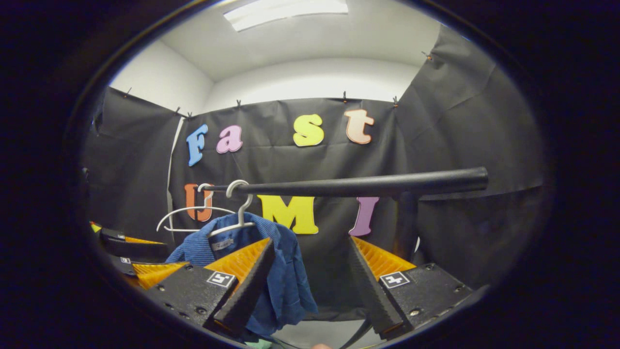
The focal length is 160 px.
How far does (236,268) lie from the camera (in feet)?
0.290

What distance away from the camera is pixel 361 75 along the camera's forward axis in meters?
1.492

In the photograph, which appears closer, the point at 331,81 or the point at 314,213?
the point at 314,213

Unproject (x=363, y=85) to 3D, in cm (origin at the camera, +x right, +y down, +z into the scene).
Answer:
(62.6, -125.5, 146.4)

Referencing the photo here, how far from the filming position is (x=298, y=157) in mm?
883

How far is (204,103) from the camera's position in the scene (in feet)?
6.239

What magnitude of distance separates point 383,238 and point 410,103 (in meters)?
0.932

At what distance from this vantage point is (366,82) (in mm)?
1464

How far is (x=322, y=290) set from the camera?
80.0 cm

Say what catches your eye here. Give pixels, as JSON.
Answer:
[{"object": "small grey neck label", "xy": [222, 245]}, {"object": "blue shirt", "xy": [286, 272]}]

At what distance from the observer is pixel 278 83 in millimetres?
1659

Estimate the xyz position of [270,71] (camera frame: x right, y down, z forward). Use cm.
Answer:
(-60.6, -178.7, 174.2)

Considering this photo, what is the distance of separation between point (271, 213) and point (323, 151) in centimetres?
50.0

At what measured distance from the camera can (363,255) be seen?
0.369 ft

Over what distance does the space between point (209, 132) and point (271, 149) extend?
587mm

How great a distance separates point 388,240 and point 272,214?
2.335 feet
